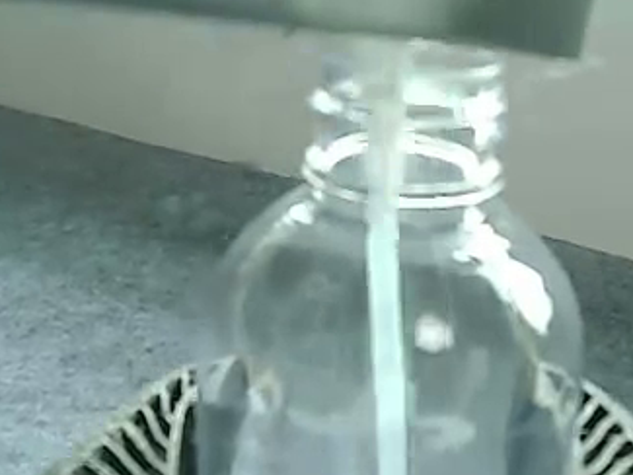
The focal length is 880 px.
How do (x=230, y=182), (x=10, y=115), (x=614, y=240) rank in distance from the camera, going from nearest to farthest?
(x=614, y=240), (x=230, y=182), (x=10, y=115)

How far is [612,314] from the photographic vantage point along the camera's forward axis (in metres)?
0.42

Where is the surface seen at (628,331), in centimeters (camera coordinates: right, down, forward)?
(14.6, 4.4, 40.9)

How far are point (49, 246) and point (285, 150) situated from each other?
15.6 centimetres

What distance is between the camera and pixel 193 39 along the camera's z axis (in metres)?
0.52

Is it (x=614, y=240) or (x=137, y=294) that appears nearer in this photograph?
(x=137, y=294)

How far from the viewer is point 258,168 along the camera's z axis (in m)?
0.54

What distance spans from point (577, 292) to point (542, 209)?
6.4 centimetres

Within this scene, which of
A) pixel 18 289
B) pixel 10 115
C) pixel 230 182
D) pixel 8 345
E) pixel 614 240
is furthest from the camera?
pixel 10 115

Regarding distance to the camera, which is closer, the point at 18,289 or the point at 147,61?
the point at 18,289

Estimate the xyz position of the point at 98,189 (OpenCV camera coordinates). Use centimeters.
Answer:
(-12.4, -2.7, 50.3)

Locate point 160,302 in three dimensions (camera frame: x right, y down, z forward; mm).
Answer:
(-71, 30, 407)

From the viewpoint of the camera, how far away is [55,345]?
14.67 inches

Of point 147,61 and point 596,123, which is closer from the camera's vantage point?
point 596,123

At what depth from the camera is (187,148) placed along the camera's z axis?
56.0cm

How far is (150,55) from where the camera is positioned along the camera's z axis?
54.1 cm

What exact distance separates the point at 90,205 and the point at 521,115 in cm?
23.9

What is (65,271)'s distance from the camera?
424 millimetres

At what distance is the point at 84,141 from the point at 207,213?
0.12 meters

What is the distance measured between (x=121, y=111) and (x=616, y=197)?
1.016ft

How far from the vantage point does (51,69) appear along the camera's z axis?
57.5cm

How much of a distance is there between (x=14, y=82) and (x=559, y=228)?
0.37 metres

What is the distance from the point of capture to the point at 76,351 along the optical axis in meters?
0.37
